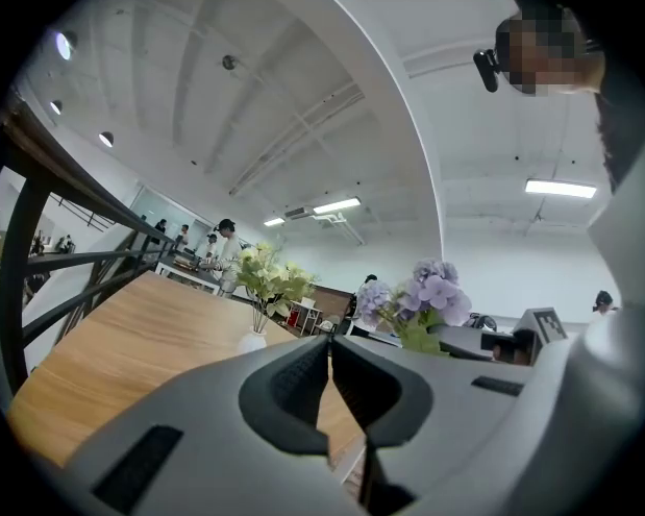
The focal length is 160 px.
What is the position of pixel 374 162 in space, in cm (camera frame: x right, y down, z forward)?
(92.3, -171.5, 247.9)

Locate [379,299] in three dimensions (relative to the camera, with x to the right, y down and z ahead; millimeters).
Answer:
(71, 52, 184)

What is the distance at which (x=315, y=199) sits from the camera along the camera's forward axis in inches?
159.76

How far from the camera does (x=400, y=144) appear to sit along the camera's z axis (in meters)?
0.935

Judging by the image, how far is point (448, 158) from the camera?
6.007 ft

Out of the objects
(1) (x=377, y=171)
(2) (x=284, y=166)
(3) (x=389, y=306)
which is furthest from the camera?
(2) (x=284, y=166)

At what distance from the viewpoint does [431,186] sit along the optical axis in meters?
1.142

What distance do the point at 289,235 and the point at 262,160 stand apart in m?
3.496

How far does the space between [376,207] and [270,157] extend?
2.612 meters

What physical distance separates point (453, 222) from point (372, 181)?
6.141 feet

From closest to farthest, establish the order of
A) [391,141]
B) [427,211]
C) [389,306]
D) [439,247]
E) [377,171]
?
1. [389,306]
2. [391,141]
3. [427,211]
4. [439,247]
5. [377,171]

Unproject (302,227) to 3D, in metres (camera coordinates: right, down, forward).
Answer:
(-0.692, -1.058, 5.410)

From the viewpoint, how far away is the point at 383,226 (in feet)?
11.794

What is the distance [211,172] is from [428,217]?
6201 millimetres

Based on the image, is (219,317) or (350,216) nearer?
(219,317)

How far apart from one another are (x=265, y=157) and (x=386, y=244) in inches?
140.72

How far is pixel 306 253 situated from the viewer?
5437 mm

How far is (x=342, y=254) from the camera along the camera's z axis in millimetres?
4518

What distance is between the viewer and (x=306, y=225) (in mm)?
5148

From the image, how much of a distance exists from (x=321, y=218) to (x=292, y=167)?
1373 mm

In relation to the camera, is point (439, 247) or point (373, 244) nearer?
point (439, 247)

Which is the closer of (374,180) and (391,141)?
(391,141)

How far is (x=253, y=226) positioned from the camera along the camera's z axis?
6.003m
